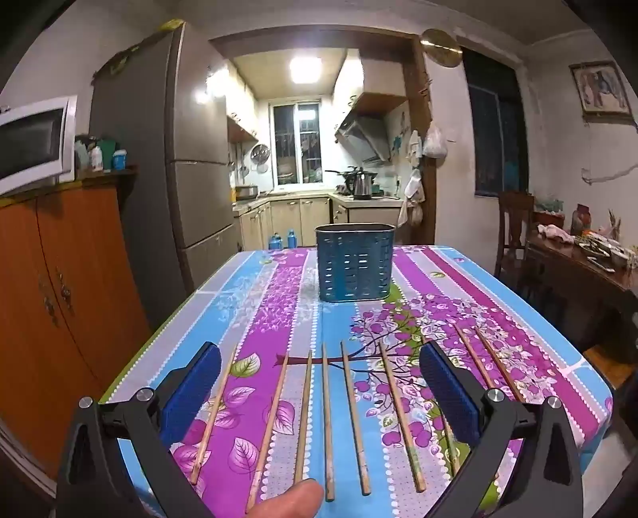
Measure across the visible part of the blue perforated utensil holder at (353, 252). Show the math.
Physical span ≈ 14.2 cm
Opposite edges: (317, 264), (391, 260)
Apparent span = sqrt((391 - 317)^2 + (264 - 260)^2) = 74 px
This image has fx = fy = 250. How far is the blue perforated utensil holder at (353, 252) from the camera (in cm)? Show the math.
Depth = focal length * physical span / apparent span = 250 * 14.2 / 74 = 48.0 cm
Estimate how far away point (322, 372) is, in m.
0.306
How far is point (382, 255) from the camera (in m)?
0.456
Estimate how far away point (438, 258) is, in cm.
69.5
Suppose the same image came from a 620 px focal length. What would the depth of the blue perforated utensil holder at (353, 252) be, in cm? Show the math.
Depth = focal length * physical span / apparent span = 620 * 14.2 / 74 = 119.0 cm
